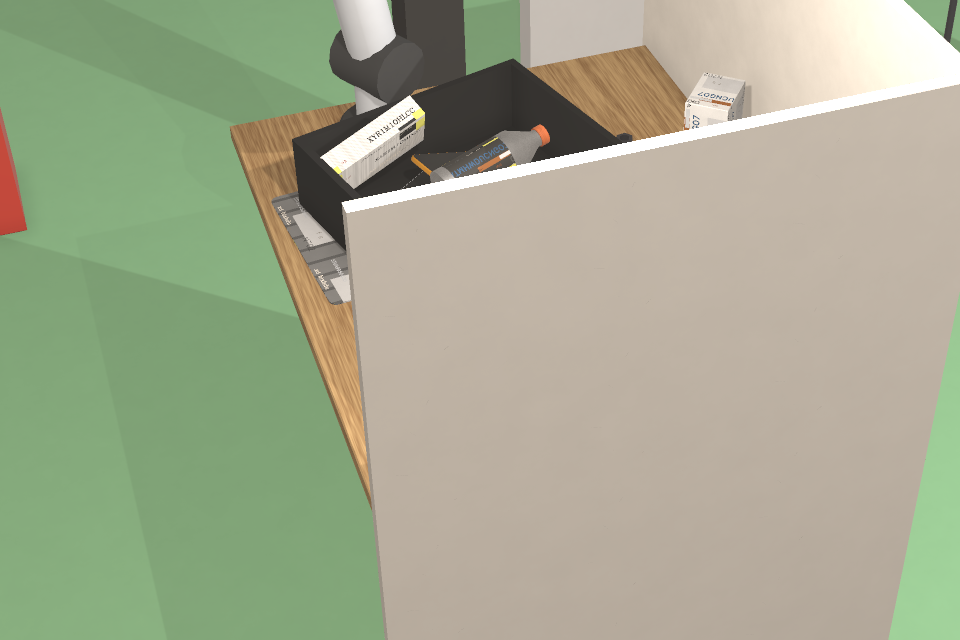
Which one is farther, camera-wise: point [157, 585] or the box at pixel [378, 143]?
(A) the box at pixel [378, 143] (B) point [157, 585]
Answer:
B
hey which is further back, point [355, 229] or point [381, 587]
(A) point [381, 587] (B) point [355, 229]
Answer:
A
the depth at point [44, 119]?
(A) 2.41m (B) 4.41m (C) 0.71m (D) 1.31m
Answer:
B
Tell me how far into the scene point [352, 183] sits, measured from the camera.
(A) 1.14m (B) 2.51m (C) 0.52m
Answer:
B
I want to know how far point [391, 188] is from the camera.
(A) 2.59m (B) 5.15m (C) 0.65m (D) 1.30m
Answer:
A
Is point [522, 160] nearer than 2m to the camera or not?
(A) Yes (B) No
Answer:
B
